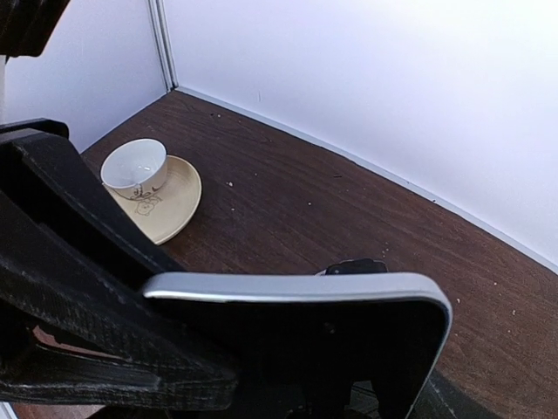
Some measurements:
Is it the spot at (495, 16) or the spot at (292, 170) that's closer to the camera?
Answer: The spot at (495, 16).
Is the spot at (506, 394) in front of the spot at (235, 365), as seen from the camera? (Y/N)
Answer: N.
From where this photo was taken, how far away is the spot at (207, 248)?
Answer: 16.6 inches.
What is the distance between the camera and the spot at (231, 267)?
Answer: 15.9 inches.
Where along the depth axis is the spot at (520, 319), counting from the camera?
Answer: 13.5 inches.
